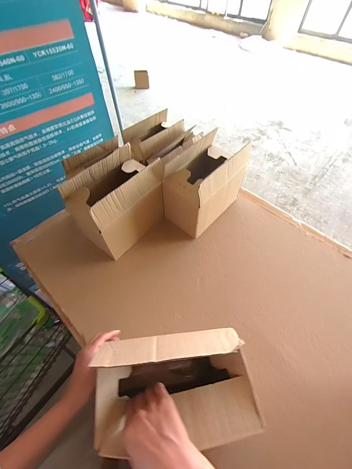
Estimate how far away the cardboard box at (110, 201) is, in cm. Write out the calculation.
Opposite edges: (75, 223), (161, 162)
Real size ≈ 29.7 cm
Apparent size = √((161 - 75)² + (223 - 162)²) = 105 px
Focal length ≈ 210 px
Distance from the camera = focal length × real size / apparent size = 210 × 29.7 / 105 = 59.4 cm
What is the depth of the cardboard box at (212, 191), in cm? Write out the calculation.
Opposite edges: (170, 221), (248, 143)
Real size ≈ 33.2 cm
Apparent size = √((248 - 170)² + (221 - 143)²) = 110 px
Distance from the camera = focal length × real size / apparent size = 210 × 33.2 / 110 = 63.4 cm
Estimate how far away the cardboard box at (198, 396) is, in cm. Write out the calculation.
Opposite edges: (93, 436), (262, 417)
Real size ≈ 28.4 cm
Apparent size = √((262 - 93)² + (436 - 417)²) = 170 px
Distance from the camera = focal length × real size / apparent size = 210 × 28.4 / 170 = 35.1 cm
